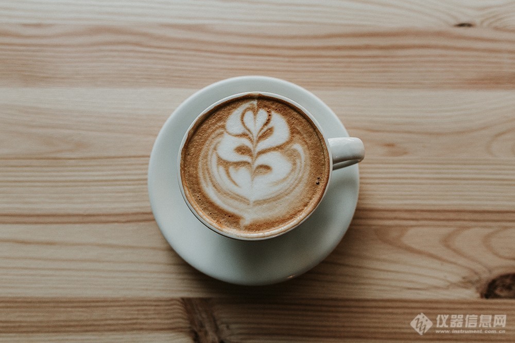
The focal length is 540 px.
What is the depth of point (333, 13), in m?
0.432
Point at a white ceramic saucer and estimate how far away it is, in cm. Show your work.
Pixel: (245, 252)
Opposite edges: (157, 136), (327, 253)
Size in pixels = sqrt((327 - 157)**2 + (253 - 136)**2) = 206 px
Actual size ~ 14.4 cm
Distance from the camera = focal length * actual size / size in pixels = 540 * 14.4 / 206 = 37.7 cm
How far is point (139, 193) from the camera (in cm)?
41.3
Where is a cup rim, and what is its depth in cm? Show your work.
Pixel: (274, 231)
Opposite edges: (228, 237), (280, 95)
Size in pixels = sqrt((280 - 228)**2 + (237 - 95)**2) = 151 px
Actual size ~ 9.6 cm
Distance from the camera = focal length * actual size / size in pixels = 540 * 9.6 / 151 = 34.3 cm
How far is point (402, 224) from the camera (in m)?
0.411
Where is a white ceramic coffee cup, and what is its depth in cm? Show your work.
Pixel: (336, 156)
Opposite edges: (182, 193), (361, 141)
Size in pixels = sqrt((361 - 182)**2 + (193 - 141)**2) = 186 px
Actual size ~ 12.1 cm
Distance from the camera = focal length * actual size / size in pixels = 540 * 12.1 / 186 = 35.1 cm
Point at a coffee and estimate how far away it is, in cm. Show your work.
Pixel: (254, 166)
Opposite edges: (181, 175), (329, 157)
Size in pixels = sqrt((329 - 181)**2 + (175 - 157)**2) = 149 px
Actual size ~ 9.8 cm
Distance from the camera = focal length * actual size / size in pixels = 540 * 9.8 / 149 = 35.5 cm
